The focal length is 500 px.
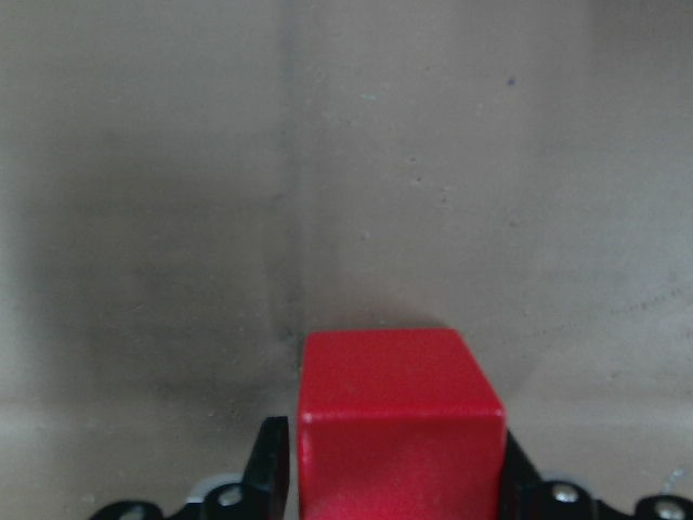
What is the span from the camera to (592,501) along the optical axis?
0.347 ft

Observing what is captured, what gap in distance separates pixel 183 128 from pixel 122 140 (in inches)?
0.74

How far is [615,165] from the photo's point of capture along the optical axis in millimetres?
156

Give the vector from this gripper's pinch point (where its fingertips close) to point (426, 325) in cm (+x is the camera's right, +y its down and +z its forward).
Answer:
(1.3, -3.6, 0.9)

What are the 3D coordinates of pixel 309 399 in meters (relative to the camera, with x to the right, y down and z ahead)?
(-0.010, 0.033, 0.120)

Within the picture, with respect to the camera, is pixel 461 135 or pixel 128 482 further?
pixel 128 482

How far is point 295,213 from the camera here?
0.158 meters

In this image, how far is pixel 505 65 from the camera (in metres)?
0.148

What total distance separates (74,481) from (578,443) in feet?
0.607

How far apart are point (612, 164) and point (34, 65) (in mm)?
176

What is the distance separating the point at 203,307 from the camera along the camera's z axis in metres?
0.166

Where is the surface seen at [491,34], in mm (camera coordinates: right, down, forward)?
(41, -66, 146)

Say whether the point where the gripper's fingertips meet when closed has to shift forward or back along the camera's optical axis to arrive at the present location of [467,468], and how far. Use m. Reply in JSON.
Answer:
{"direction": "back", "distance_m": 0.041}

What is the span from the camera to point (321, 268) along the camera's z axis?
16.3 centimetres

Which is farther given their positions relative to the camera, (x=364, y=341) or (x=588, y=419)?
(x=588, y=419)

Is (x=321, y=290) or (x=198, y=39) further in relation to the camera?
(x=321, y=290)

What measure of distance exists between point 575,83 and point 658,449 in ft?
0.443

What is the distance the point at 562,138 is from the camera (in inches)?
6.05

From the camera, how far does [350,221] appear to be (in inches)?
6.28

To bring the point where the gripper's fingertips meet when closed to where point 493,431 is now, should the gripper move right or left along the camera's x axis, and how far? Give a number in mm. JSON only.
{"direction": "right", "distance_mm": 21}

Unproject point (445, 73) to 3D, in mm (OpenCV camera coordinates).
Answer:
(28, -56, 148)

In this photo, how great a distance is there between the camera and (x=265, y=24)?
0.144 m

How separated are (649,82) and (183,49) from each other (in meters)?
0.138

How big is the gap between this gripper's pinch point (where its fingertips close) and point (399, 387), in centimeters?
4.5

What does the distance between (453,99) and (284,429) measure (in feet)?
0.357
